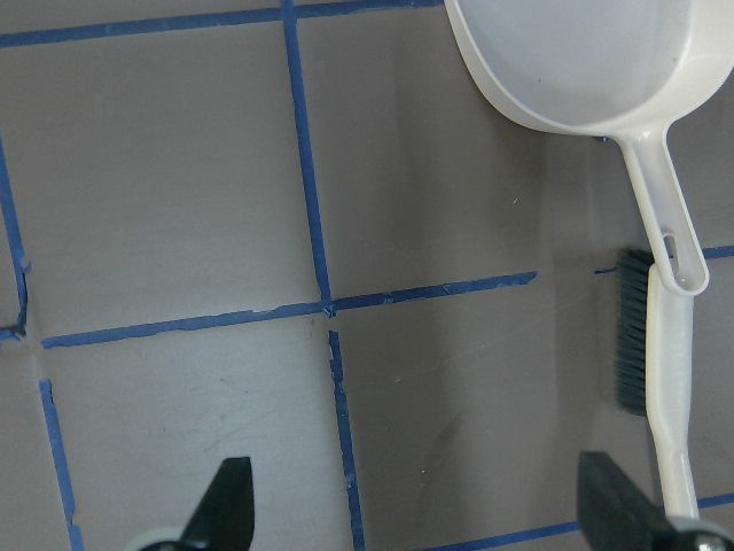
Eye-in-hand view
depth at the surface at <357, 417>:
46.5 centimeters
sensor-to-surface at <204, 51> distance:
42.1 centimeters
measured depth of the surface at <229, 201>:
43.6 centimeters
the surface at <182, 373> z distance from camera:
44.8 centimeters
